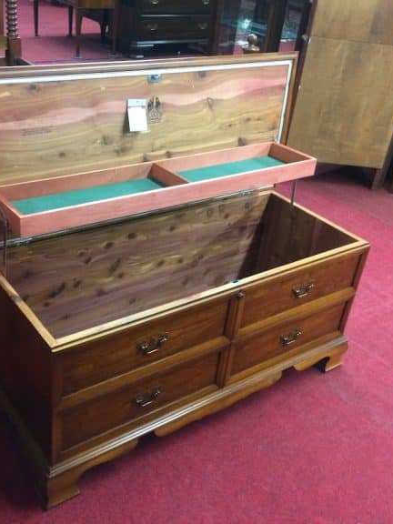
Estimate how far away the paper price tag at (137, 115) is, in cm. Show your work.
Edges: (136, 98), (137, 132)
True size ~ 10.1 cm
Apparent size = sqrt((137 - 136)**2 + (132 - 98)**2) = 34 px
Focal length ~ 580 px
Depth = focal length * true size / apparent size = 580 * 10.1 / 34 = 172.3 cm
